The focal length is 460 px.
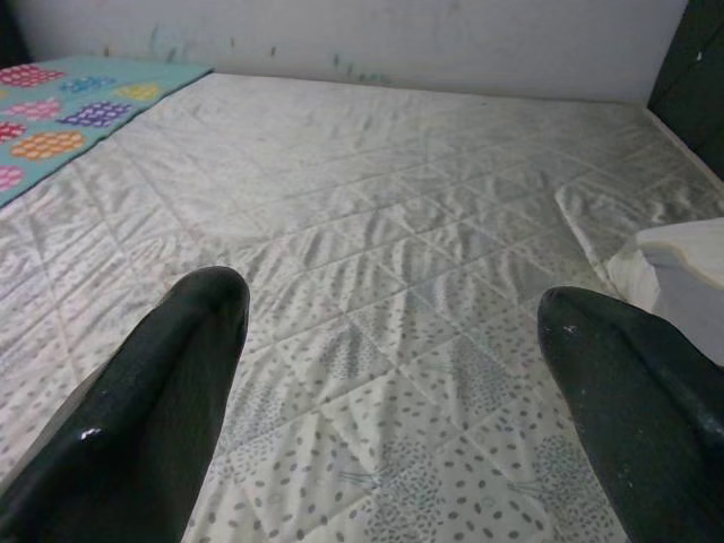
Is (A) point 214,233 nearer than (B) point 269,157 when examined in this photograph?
Yes

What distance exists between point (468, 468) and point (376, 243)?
35.8 centimetres

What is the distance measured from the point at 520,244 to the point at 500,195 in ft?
0.500

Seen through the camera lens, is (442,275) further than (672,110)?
No

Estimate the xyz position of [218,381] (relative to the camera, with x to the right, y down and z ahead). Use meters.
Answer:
(-0.028, 0.021, 0.085)

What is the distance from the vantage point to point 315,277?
62.0 cm

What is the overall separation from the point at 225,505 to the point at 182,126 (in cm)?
87.6

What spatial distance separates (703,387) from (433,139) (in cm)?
99.4

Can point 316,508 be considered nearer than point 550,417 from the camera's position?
Yes

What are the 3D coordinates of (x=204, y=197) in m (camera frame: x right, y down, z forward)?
(-0.281, -0.125, 0.780)

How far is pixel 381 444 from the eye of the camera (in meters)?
0.432

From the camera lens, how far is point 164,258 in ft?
2.111

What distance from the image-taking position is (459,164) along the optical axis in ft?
2.996

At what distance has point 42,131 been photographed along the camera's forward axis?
97.2 cm

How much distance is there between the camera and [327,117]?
108.5 cm

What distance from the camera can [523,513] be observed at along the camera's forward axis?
388 millimetres

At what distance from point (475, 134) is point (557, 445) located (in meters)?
0.764

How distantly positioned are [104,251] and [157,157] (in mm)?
311

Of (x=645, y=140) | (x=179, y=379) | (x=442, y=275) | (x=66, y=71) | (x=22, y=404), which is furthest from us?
(x=66, y=71)

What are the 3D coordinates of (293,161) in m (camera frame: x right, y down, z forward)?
(-0.147, -0.214, 0.895)

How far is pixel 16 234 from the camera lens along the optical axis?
2.236 ft

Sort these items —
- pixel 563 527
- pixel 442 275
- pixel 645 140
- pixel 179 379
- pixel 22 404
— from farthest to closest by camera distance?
pixel 645 140
pixel 442 275
pixel 22 404
pixel 563 527
pixel 179 379

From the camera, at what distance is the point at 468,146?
3.228 ft
